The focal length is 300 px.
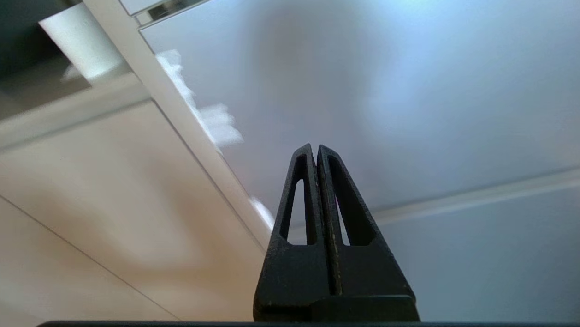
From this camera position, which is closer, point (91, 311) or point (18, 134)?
point (18, 134)

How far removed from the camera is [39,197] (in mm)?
573

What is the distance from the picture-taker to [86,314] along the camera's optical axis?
849mm

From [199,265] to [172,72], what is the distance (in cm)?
48.6

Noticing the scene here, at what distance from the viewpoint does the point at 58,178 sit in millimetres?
549

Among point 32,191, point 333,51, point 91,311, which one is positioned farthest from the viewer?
point 91,311

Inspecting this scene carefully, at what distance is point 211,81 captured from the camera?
417mm

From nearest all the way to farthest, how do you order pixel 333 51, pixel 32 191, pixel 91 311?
pixel 333 51 → pixel 32 191 → pixel 91 311

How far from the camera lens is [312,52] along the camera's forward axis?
408mm

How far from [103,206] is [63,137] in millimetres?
164

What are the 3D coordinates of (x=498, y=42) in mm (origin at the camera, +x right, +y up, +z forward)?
(272, 158, 386)

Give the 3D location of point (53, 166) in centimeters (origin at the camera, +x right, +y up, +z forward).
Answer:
(-42.6, -0.5, 53.0)

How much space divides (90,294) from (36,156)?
0.472m

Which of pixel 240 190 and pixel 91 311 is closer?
pixel 240 190

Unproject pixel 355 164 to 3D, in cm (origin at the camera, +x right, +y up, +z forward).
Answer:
(11.1, -0.1, 51.4)

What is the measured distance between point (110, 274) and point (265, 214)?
45.4 centimetres

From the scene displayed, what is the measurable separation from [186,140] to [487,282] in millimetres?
664

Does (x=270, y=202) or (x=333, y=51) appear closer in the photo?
(x=333, y=51)

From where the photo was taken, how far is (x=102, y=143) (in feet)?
1.634

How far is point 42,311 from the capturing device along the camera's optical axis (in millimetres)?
844

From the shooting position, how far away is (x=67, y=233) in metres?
0.639

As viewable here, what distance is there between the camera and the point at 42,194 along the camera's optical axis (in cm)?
56.9

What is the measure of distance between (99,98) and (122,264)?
1.476 feet
